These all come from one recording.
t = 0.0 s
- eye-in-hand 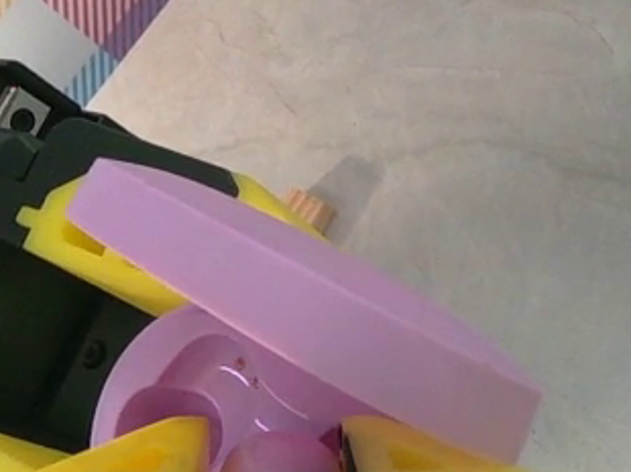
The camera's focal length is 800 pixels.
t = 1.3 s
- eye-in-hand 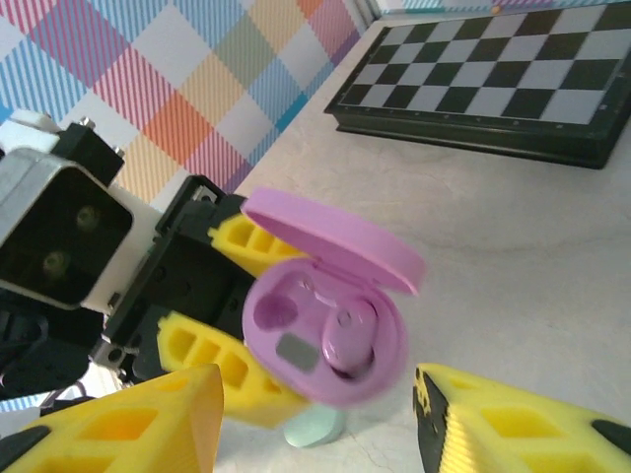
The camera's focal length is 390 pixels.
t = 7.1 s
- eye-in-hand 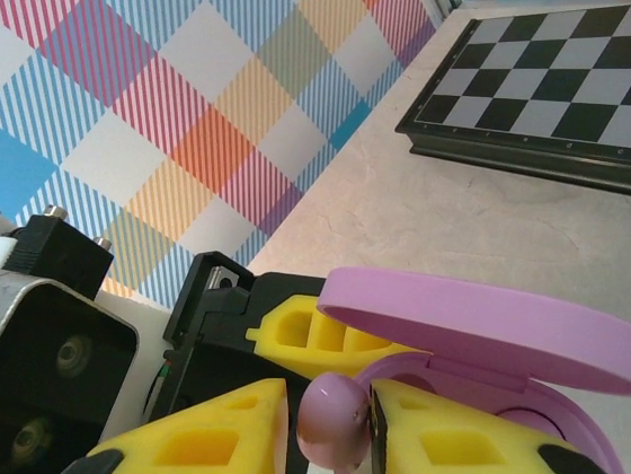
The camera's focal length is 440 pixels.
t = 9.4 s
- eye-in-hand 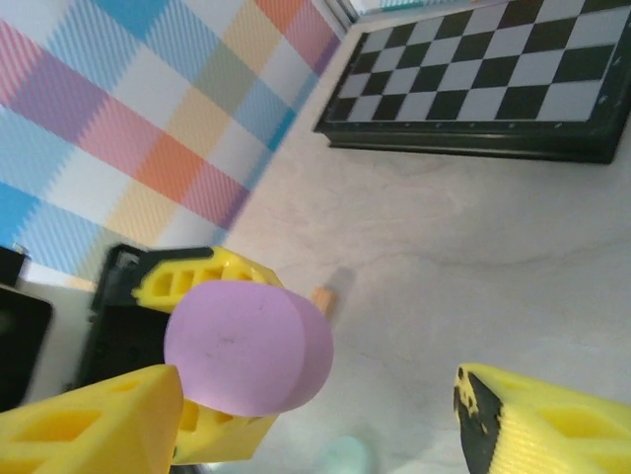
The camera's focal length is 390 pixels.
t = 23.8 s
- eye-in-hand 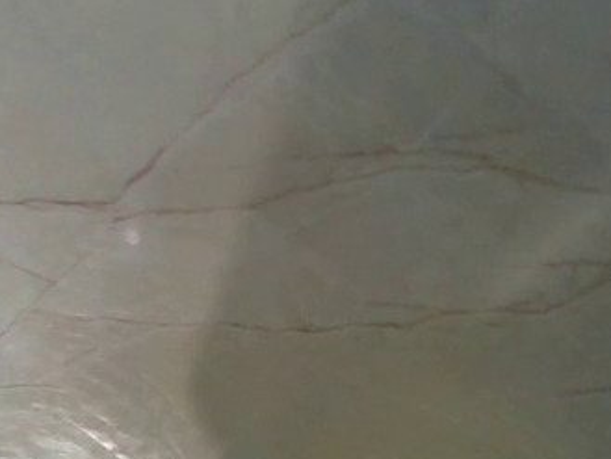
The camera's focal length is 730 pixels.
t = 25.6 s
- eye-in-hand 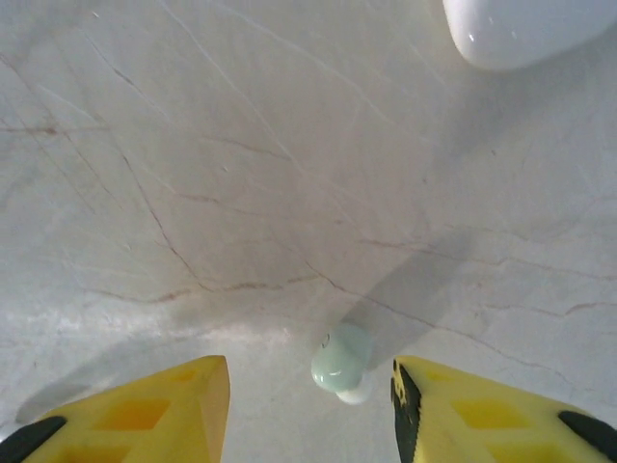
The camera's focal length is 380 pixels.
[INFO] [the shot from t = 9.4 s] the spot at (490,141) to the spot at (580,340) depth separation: 9.0 cm.
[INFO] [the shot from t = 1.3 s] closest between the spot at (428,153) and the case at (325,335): The case at (325,335).
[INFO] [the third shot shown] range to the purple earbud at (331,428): 8.6 cm.
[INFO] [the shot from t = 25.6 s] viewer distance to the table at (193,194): 10.5 cm.
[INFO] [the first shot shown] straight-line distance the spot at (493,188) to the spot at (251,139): 17.2 cm.
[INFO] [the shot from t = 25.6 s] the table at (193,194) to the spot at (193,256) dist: 1.8 cm.
